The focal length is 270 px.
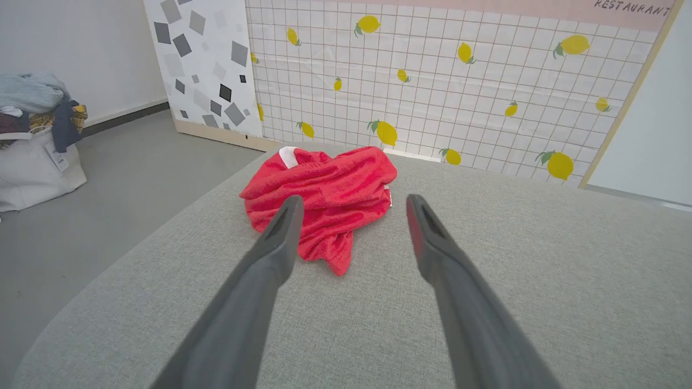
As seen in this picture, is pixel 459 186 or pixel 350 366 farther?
pixel 459 186

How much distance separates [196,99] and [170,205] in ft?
1.843

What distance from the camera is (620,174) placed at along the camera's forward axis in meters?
0.938

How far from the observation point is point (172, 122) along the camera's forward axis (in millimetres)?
1566

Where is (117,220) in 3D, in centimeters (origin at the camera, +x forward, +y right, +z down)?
(86.7, -76.2, 12.4)

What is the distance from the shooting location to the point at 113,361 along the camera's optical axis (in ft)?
0.653

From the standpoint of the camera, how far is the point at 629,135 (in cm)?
87.2

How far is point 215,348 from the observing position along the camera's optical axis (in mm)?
54

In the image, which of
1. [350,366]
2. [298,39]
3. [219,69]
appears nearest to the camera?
[350,366]

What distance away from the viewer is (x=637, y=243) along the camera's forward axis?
0.996 ft

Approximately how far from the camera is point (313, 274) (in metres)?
0.260

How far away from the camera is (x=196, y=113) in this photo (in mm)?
1282

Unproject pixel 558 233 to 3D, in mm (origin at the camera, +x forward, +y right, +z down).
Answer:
(315, 262, 60)

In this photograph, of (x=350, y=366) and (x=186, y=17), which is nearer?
(x=350, y=366)

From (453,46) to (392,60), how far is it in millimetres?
185

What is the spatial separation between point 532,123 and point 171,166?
1.397 metres

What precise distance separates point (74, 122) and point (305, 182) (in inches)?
46.81

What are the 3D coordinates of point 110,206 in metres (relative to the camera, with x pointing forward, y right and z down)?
(0.925, -0.842, 0.080)

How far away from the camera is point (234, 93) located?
1135 mm

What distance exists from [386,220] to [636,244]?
0.307 metres

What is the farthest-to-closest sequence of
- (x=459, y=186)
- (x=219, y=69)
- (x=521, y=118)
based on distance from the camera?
(x=219, y=69) > (x=521, y=118) > (x=459, y=186)

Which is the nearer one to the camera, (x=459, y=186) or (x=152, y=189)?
(x=459, y=186)

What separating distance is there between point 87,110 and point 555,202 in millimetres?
1965
